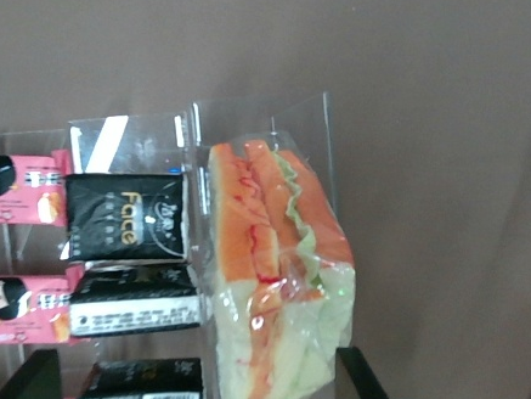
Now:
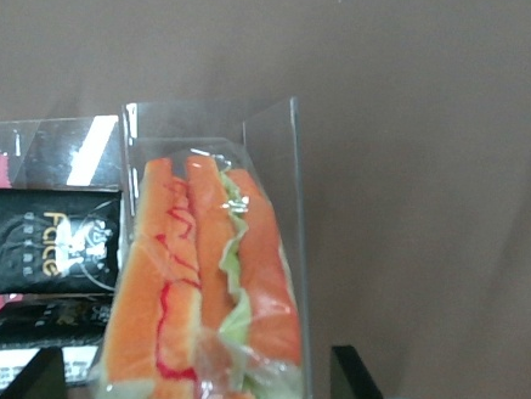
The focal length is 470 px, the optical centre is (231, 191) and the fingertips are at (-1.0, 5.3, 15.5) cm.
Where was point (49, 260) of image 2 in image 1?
[126, 231]
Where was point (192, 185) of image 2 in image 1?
[252, 162]
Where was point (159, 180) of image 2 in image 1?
[226, 159]
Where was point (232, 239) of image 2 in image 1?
[292, 196]
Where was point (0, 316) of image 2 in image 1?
[87, 278]
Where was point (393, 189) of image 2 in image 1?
[400, 181]
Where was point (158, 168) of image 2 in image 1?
[223, 150]
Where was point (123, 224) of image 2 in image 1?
[185, 201]
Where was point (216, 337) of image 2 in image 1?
[294, 253]
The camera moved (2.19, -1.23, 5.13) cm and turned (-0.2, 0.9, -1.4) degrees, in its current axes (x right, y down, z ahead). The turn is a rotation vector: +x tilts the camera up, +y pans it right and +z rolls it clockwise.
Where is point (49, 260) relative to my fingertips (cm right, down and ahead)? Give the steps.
Match in image 1: (126, 231)
Lens distortion: small
With the camera's turn undone = (126, 231) rotated by (0.2, -0.9, 1.4) degrees = (117, 227)
Disparity in x = 117 - 49 = 68 px
Pixels from centre = 117 - 231 = -114 px
Depth = (focal length * move right - pixels from centre * move ahead) / disparity = (470 * 2.19 - (-114) * 5.13) / 68 = (1029.3 - (-584.82)) / 68 = 1614.12 / 68 = 23.7 cm
Right of the camera = (x - centre x) * depth / focal length = (49 - 231) * 23.7 / 470 = -9.2 cm
Down from the camera = (y - centre y) * depth / focal length = (260 - 191) * 23.7 / 470 = 3.5 cm
Offset = (right, down, depth) - fingertips = (-9.2, 3.5, 23.7) - (-1.0, 5.3, 15.5) = (-8.2, -1.8, 8.2) cm
Would the fingertips close on that exact spot? no
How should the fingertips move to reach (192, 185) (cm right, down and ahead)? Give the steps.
Match in image 1: (252, 162)
Lens distortion: small
With the camera's turn undone = (252, 162) rotated by (0.2, -0.9, 1.4) degrees = (245, 161)
Disparity in x = 245 - 192 = 53 px
Pixels from centre = 245 - 231 = 14 px
Depth = (focal length * move right - pixels from centre * move ahead) / disparity = (470 * 2.19 - 14 * 5.13) / 53 = (1029.3 - 71.82) / 53 = 957.48 / 53 = 18.1 cm
Right of the camera = (x - centre x) * depth / focal length = (192 - 231) * 18.1 / 470 = -1.5 cm
Down from the camera = (y - centre y) * depth / focal length = (185 - 191) * 18.1 / 470 = -0.2 cm
Offset = (right, down, depth) - fingertips = (-1.5, -0.2, 18.1) - (-1.0, 5.3, 15.5) = (-0.5, -5.5, 2.6) cm
Would the fingertips close on that exact spot? no
